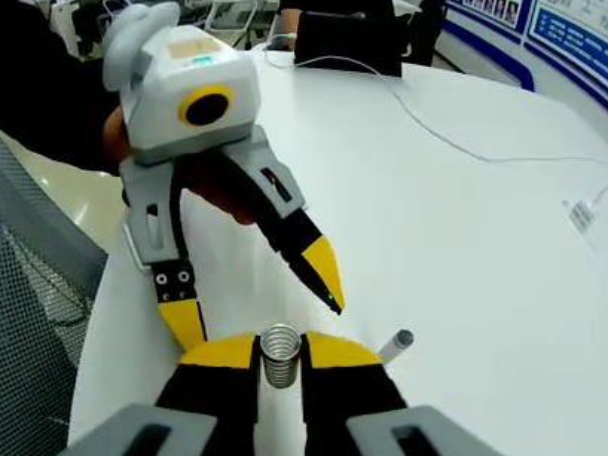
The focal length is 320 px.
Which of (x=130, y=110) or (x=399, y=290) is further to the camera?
(x=399, y=290)

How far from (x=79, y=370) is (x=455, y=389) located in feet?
0.922

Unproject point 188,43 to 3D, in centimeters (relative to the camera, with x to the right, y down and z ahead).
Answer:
(-5.6, -8.9, 12.6)

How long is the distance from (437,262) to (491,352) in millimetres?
103

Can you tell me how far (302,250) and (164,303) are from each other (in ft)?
0.276

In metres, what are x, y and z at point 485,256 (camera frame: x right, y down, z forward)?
(0.189, 0.035, 0.287)

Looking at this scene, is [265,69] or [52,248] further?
[265,69]

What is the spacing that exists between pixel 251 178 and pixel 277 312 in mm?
107

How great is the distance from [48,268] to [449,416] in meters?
0.331

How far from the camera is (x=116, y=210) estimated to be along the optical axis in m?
1.291

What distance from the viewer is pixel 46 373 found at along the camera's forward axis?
16.5 cm

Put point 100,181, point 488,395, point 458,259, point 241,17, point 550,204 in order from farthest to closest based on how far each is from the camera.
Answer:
point 241,17, point 100,181, point 550,204, point 458,259, point 488,395

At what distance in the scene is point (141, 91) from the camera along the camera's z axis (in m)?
0.118

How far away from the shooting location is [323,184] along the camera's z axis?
335mm

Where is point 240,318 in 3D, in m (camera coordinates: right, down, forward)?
(-0.047, 0.069, 0.225)

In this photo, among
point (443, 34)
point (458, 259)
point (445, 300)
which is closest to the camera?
point (445, 300)

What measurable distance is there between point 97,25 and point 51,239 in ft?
12.914

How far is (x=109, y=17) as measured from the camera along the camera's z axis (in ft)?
8.127

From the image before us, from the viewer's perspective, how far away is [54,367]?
0.175 m

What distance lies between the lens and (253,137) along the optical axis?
0.194 meters

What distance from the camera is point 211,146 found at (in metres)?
0.177

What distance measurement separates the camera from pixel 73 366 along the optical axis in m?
0.195

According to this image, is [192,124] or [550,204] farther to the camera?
[550,204]
